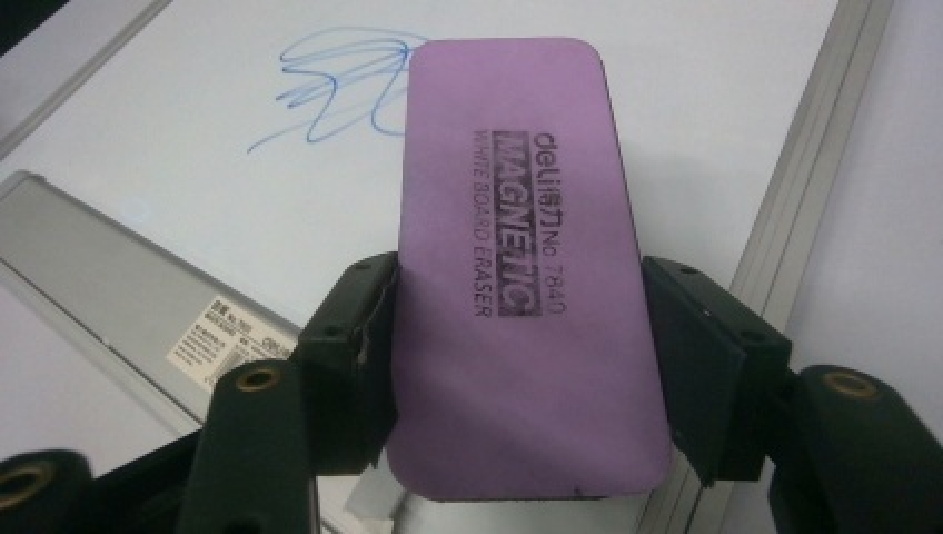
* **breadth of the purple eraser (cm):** 4.6
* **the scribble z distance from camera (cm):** 26.5
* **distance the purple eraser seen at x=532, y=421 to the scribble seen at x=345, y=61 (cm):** 24.2
